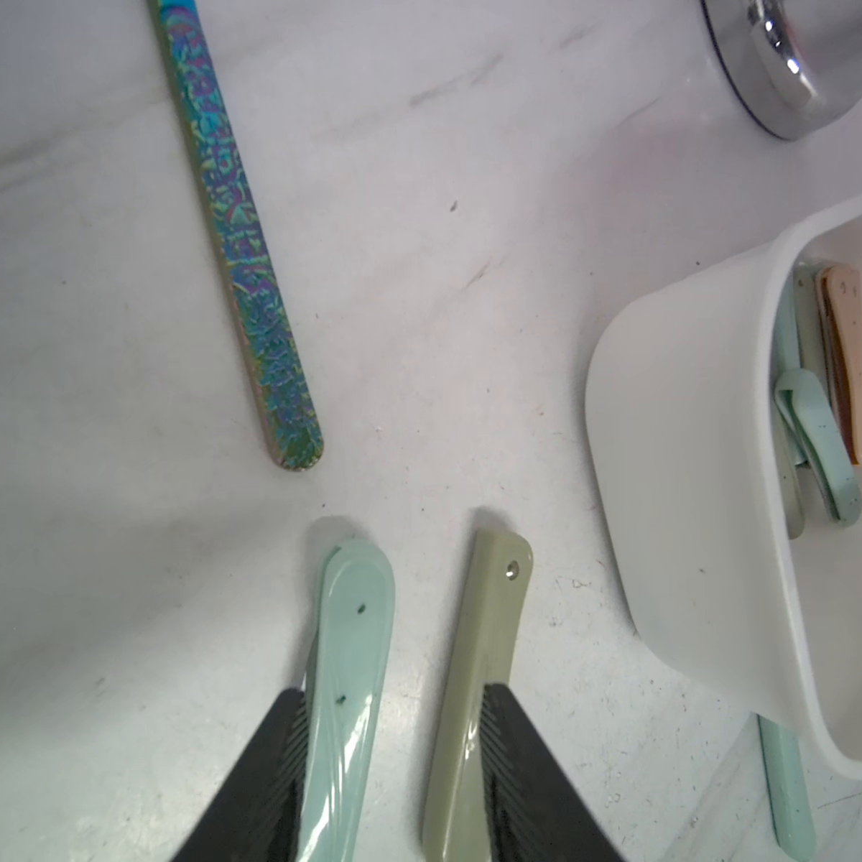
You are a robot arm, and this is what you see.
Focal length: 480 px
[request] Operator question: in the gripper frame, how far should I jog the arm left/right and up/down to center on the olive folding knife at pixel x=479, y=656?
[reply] right 3.1 centimeters, down 3.3 centimeters
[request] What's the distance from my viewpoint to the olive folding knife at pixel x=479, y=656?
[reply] 14.5 centimeters
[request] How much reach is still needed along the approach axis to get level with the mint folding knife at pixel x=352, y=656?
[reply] 3.1 centimeters
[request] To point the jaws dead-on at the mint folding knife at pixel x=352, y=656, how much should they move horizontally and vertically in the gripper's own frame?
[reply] left 0.6 centimeters, down 2.3 centimeters
